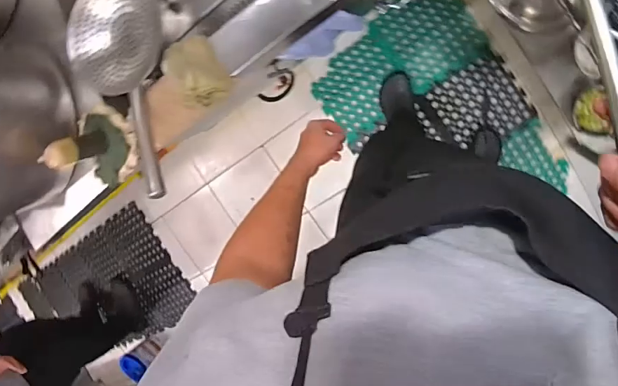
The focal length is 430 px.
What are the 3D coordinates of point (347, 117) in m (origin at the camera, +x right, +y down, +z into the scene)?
(0.124, -0.242, 1.369)

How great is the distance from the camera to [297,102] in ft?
4.338

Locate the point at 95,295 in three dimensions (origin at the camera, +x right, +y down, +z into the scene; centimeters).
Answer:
(-96.0, 50.5, 175.1)

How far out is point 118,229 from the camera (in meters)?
1.688

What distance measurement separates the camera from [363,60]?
1.314m

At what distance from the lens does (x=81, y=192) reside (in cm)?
83.9

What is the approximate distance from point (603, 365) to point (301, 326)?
0.611 ft

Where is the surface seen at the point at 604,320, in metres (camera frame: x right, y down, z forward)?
(0.192, 0.098, 0.232)

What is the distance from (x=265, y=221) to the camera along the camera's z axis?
0.539 meters

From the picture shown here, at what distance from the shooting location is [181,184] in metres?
1.525

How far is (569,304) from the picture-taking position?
0.243 metres

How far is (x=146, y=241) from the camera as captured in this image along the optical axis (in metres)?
1.676

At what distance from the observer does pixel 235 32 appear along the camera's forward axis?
25.13 inches

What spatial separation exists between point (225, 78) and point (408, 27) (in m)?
0.785
